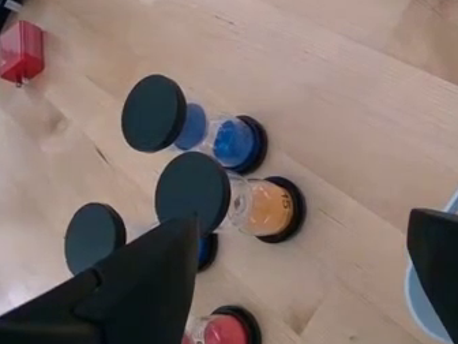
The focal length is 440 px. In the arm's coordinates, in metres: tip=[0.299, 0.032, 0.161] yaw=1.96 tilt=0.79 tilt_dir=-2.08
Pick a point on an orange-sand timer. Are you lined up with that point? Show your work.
Orange-sand timer: pixel (259, 205)
Going straight down, the gripper lands at: (448, 246)
Offset right in the image ~ -0.100 m
Offset up in the image ~ 0.026 m
Image right, in the arm's axes = (cos(yaw), sin(yaw)) = (cos(1.96), sin(1.96)) = (-0.379, 0.925)
Image up, in the arm's axes = (-sin(yaw), cos(yaw)) = (-0.925, -0.379)
Move = offset right * image right + offset up * image up = -0.100 * (-0.379, 0.925) + 0.026 * (-0.925, -0.379) = (0.014, -0.102) m
Target = tip + move = (0.299, 0.032) + (0.014, -0.102) = (0.313, -0.070) m
Length of the move = sqrt(0.014**2 + (-0.102)**2) = 0.103 m
Lined up (within 0.02 m)? 0.103 >= 0.02, so no
